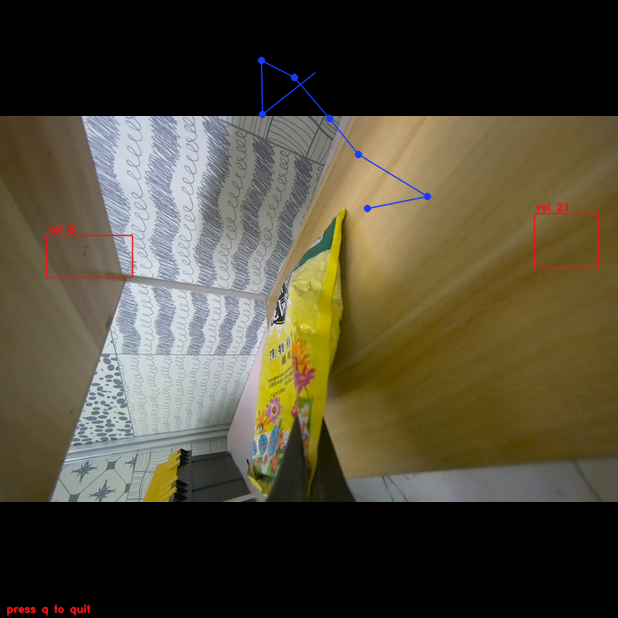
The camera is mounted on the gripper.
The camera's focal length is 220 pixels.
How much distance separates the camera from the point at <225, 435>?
About 74.5 cm
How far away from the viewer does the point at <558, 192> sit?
About 6.1 cm
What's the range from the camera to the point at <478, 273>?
About 7.7 cm
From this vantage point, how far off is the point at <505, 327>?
About 6.9 cm
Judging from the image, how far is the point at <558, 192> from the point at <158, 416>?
About 79.8 cm
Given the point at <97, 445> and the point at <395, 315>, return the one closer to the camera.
The point at <395, 315>
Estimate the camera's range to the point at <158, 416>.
About 60.6 cm
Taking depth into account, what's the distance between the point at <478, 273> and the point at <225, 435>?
About 86.4 cm
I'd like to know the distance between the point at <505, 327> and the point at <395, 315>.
About 4.4 cm
